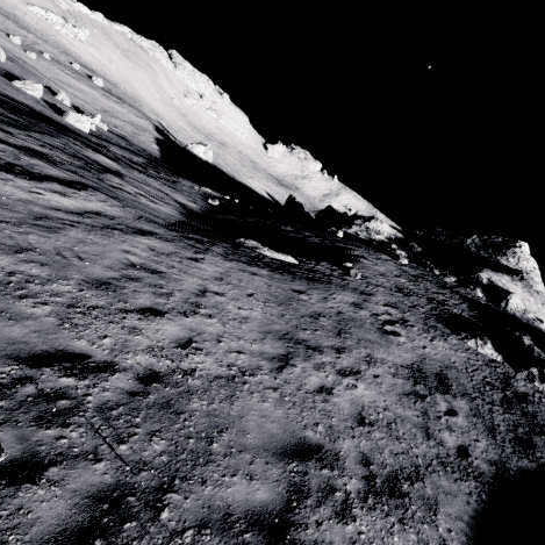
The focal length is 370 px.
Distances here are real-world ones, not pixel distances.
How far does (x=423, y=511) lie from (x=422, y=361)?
7875 millimetres

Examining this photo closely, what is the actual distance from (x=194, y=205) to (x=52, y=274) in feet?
55.1

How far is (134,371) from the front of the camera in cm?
614

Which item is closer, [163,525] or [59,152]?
[163,525]

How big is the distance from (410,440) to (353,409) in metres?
1.54

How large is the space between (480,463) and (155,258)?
10017 millimetres

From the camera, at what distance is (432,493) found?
6604 millimetres

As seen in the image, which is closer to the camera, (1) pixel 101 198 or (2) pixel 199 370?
(2) pixel 199 370

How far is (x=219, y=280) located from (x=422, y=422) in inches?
272

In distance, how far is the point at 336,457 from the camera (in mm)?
6283

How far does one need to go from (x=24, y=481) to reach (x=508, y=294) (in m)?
33.4

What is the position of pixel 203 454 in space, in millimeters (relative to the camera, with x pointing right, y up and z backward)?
(-941, -2547, -5086)

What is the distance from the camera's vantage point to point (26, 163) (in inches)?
473

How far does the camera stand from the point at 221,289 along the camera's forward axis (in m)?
10.7

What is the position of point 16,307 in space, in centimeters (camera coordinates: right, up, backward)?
(-399, -58, -623)

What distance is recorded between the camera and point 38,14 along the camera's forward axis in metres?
85.0

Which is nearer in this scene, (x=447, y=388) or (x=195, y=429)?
(x=195, y=429)

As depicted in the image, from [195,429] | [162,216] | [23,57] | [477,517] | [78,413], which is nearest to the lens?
[78,413]

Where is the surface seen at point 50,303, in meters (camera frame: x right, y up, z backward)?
(-3.72, -0.56, -6.64)

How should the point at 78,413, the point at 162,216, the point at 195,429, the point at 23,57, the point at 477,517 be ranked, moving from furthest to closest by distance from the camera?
1. the point at 23,57
2. the point at 162,216
3. the point at 477,517
4. the point at 195,429
5. the point at 78,413

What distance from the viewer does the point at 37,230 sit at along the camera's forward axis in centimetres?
886

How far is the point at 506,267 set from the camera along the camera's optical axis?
38.2 metres

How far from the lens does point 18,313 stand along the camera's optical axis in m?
6.12
